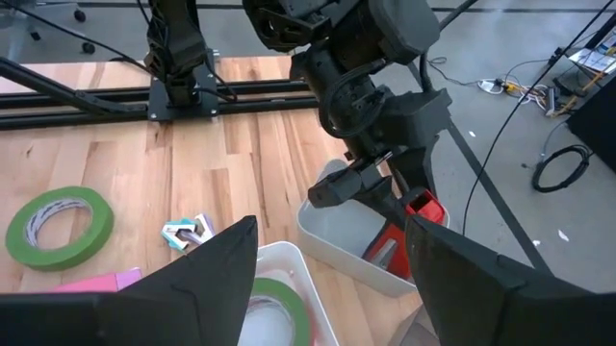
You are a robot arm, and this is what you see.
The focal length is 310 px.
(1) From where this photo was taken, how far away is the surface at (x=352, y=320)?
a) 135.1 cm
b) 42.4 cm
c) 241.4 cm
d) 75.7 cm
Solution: b)
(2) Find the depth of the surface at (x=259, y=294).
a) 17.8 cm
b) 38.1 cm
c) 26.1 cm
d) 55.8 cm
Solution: b)
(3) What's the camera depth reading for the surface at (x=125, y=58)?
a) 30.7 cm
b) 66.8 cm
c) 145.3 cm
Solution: b)
